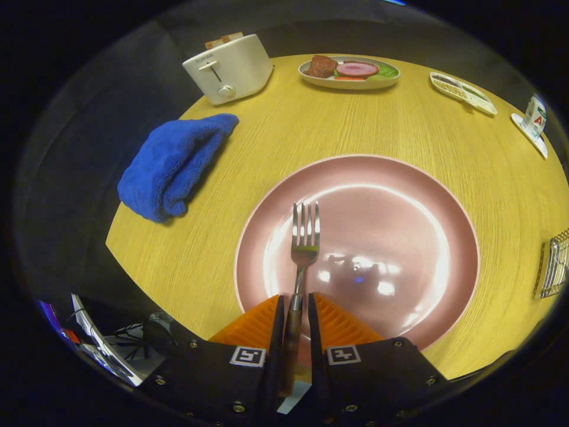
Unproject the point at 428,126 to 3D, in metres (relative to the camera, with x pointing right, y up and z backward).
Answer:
(0.199, 0.146, -0.183)

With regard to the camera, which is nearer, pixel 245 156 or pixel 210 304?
pixel 210 304

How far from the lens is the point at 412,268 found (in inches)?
4.94

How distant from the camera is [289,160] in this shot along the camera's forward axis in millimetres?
211

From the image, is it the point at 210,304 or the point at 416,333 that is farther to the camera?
the point at 210,304

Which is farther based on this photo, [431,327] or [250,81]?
[250,81]

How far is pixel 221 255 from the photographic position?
182 millimetres

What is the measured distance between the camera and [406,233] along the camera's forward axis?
0.454 feet

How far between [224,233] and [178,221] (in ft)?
0.267

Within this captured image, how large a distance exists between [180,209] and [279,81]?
37.6cm

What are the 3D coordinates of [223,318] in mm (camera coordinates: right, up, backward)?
(-63, -117, -153)

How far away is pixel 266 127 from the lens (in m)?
0.252

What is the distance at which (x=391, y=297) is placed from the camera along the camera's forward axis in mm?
122

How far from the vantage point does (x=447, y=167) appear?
0.497 ft

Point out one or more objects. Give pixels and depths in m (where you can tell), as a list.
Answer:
- food dish [349, 72]
- wire cutlery holder [557, 264]
- white toaster [227, 68]
- small tray [462, 91]
- pink plate [435, 237]: 0.127 m
- steel fork [302, 249]: 0.157 m

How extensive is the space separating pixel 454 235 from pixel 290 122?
25.7cm

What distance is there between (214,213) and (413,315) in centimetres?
23.1

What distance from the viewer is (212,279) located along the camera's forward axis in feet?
0.570
